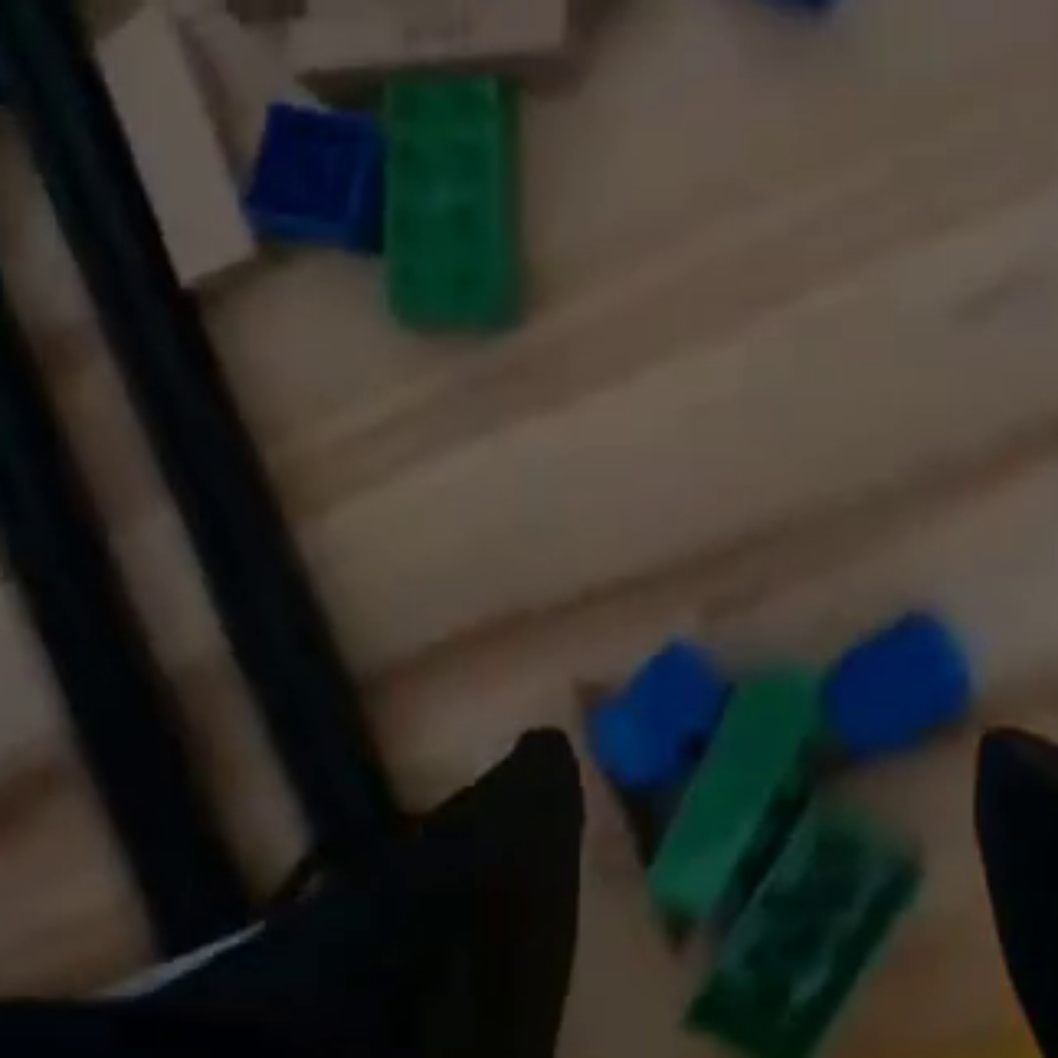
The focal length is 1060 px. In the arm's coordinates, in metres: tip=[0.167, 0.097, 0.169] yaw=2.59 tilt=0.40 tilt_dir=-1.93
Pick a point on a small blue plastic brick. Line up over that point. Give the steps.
Small blue plastic brick: pixel (316, 185)
Spot straight below the gripper: (787, 703)
Error right in the picture: about -0.124 m
Error up in the picture: about 0.139 m
Picture right, in the arm's axes = (cos(yaw), sin(yaw)) = (cos(2.59), sin(2.59)) = (-0.852, 0.524)
Picture up, in the arm's axes = (-sin(yaw), cos(yaw)) = (-0.524, -0.852)
Move = error right * picture right + error up * picture up = -0.124 * (-0.852, 0.524) + 0.139 * (-0.524, -0.852) = (0.033, -0.183) m
Goal = tip + move = (0.167, 0.097) + (0.033, -0.183) = (0.200, -0.086) m
Distance to move = sqrt(0.033^2 + (-0.183)^2) = 0.186 m
Already lined up (within 0.02 m)? 0.186 >= 0.02, so no
